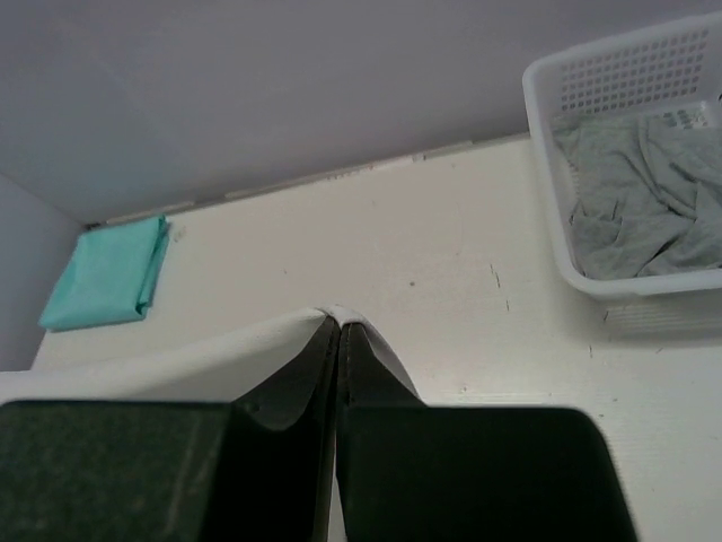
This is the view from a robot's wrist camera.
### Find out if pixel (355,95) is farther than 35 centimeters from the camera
yes

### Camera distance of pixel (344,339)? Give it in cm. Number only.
11.9

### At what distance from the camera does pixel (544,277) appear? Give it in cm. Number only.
53.9

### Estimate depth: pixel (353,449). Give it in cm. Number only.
3.3

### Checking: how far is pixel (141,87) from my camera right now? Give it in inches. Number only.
25.3

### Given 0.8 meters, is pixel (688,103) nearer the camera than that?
yes

